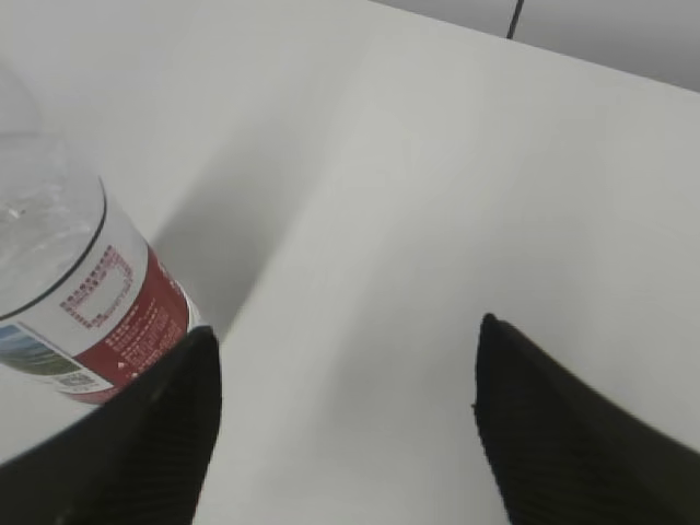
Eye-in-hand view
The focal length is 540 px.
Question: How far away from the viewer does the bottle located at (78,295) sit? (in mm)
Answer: 157

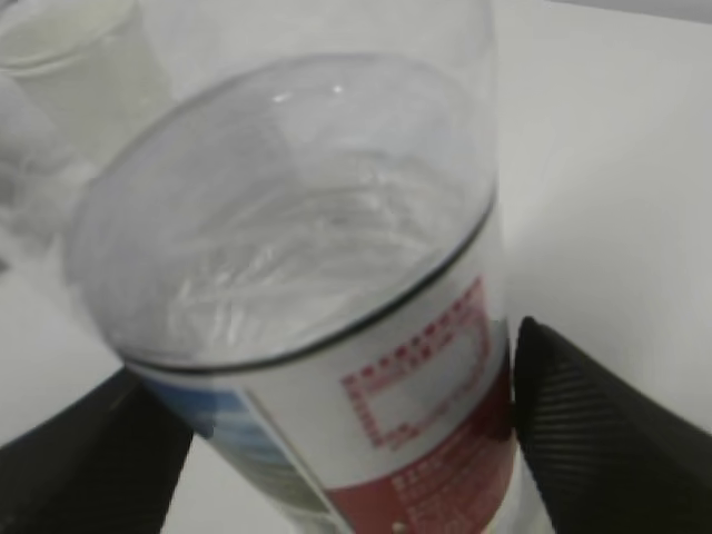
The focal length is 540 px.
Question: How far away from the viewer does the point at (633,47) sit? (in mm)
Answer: 291

